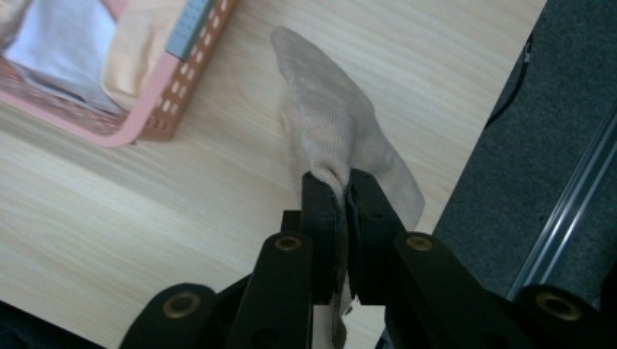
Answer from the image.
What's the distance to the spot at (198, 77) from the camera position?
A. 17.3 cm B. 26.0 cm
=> B. 26.0 cm
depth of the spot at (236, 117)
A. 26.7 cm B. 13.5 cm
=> A. 26.7 cm
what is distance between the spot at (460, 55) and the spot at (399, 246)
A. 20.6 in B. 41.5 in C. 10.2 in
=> C. 10.2 in
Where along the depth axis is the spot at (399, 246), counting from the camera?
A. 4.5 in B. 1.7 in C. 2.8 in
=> C. 2.8 in
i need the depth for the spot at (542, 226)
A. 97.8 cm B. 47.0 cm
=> A. 97.8 cm
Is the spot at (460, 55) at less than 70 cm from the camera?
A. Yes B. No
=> A. Yes
